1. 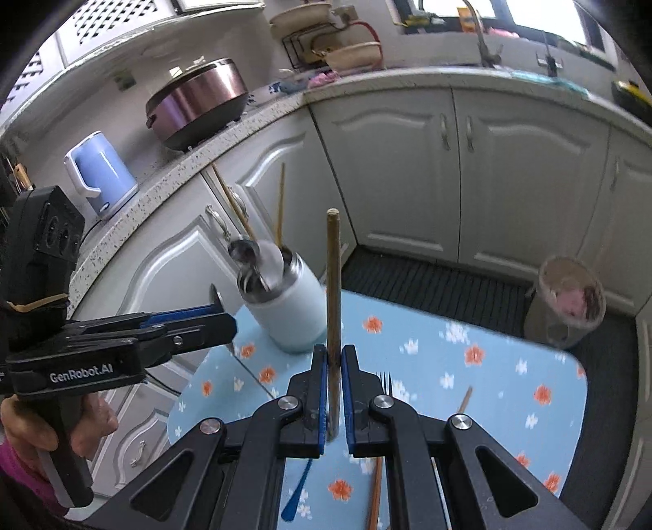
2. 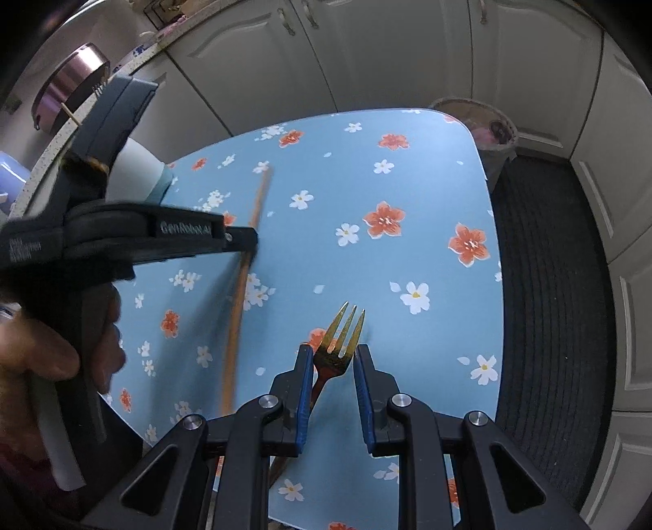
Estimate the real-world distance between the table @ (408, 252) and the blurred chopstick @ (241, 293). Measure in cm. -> 12.9
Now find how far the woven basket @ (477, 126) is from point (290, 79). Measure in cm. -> 60.7
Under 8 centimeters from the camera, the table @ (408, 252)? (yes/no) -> No
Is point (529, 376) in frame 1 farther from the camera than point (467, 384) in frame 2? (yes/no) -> Yes
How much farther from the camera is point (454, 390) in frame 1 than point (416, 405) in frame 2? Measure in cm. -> 18.4
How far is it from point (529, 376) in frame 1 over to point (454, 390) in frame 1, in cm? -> 10.7
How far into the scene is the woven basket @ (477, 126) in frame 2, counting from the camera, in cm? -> 54.7
